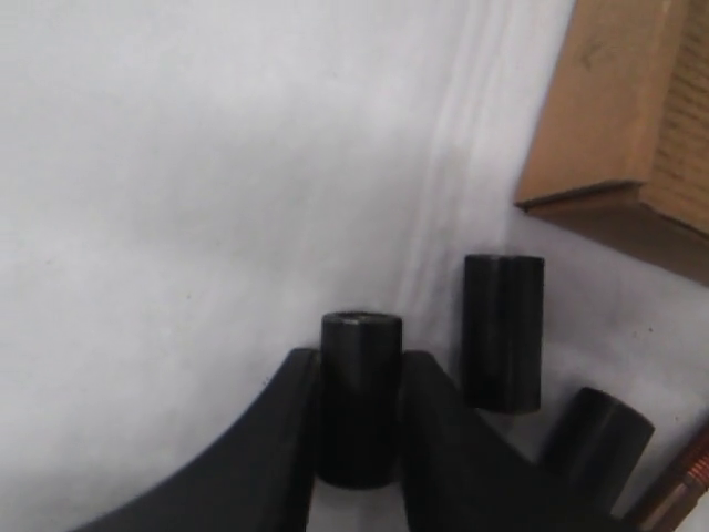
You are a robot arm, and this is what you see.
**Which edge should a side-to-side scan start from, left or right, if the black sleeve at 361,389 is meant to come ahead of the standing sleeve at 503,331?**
left

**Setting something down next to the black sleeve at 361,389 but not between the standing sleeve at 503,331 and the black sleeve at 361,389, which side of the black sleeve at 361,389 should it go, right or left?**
left

